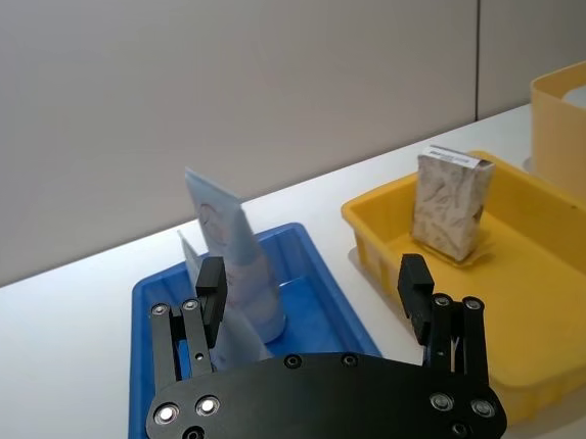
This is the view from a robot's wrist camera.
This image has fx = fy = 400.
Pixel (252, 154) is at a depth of 56.9 cm.
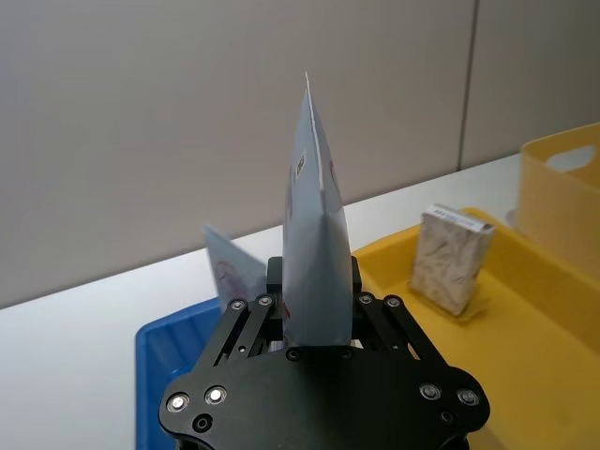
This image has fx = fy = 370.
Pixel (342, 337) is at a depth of 13.6 cm.
